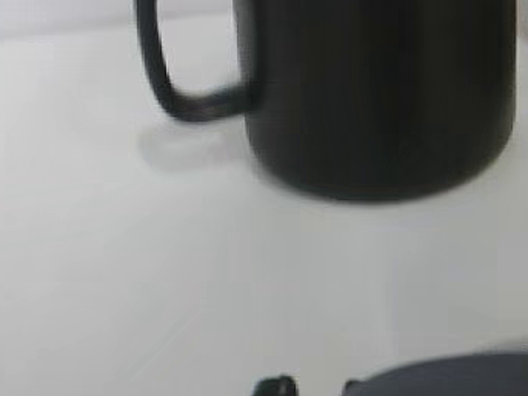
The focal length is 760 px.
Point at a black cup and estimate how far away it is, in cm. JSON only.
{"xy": [377, 2], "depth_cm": 19.5}
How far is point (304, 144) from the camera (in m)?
0.225
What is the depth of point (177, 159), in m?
0.264
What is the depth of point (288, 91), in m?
0.218
